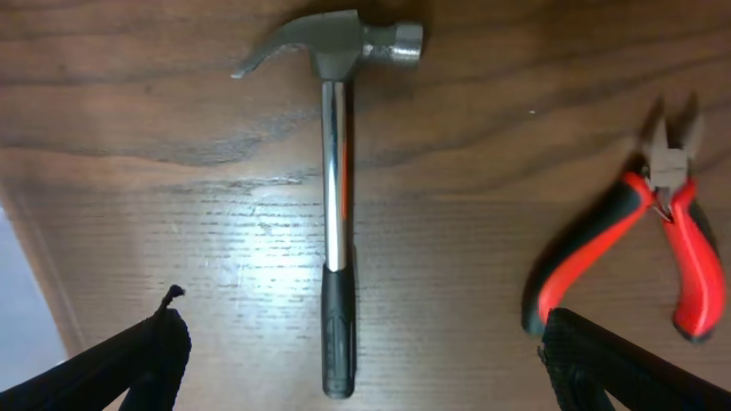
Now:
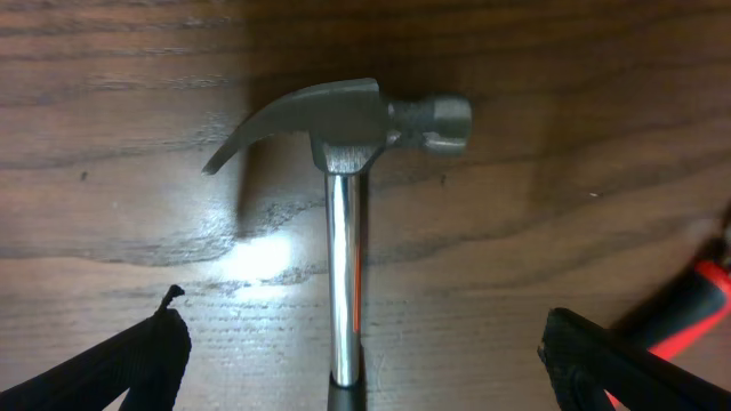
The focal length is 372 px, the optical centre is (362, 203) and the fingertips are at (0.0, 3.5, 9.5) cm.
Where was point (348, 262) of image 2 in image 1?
[337, 162]
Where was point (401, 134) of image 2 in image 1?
[373, 47]
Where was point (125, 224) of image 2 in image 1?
[173, 129]
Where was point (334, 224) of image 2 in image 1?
[326, 127]
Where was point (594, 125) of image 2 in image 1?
[528, 52]
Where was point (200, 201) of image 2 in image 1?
[231, 110]
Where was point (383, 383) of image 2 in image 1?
[368, 280]
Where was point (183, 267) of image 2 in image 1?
[213, 167]
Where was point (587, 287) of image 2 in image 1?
[533, 195]
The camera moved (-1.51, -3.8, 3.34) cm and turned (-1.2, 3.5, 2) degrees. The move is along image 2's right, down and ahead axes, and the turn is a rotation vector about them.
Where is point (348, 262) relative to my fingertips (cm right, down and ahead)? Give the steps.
Match in image 1: (337, 162)
Lens distortion: small
With the camera's turn undone = (337, 162) rotated by (1.2, -3.5, -2) degrees = (312, 155)
Parallax in y = 155 - 262 = -107 px
Pixels from centre = 155 - 203 = -48 px
Depth = (focal length * move down - pixels from centre * move ahead) / parallax = (372 * (-3.8) - (-48) * 3.34) / (-107) = (-1413.6 - (-160.32)) / (-107) = -1253.28 / (-107) = 11.7 cm
Right of the camera = (x - centre x) * depth / focal length = (348 - 362) * 11.7 / 372 = -0.4 cm
Down from the camera = (y - centre y) * depth / focal length = (262 - 203) * 11.7 / 372 = 1.9 cm
From the fingertips = (right, down, depth) - fingertips = (-0.4, 1.9, 11.7) - (0.0, 3.5, 9.5) = (-0.4, -1.6, 2.2) cm
Would the fingertips close on that exact spot? no
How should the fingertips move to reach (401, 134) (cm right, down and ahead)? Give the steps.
Match in image 1: (373, 47)
Lens distortion: small
With the camera's turn undone = (373, 47) rotated by (1.2, -3.5, -2) degrees = (345, 38)
Parallax in y = 38 - 134 = -96 px
Pixels from centre = 38 - 203 = -165 px
Depth = (focal length * move down - pixels from centre * move ahead) / parallax = (372 * (-3.8) - (-165) * 3.34) / (-96) = (-1413.6 - (-551.1)) / (-96) = -862.5 / (-96) = 9.0 cm
Right of the camera = (x - centre x) * depth / focal length = (401 - 362) * 9.0 / 372 = 0.9 cm
Down from the camera = (y - centre y) * depth / focal length = (134 - 203) * 9.0 / 372 = -1.7 cm
From the fingertips = (right, down, depth) - fingertips = (0.9, -1.7, 9.0) - (0.0, 3.5, 9.5) = (0.9, -5.2, -0.5) cm
Would the fingertips close on that exact spot? no
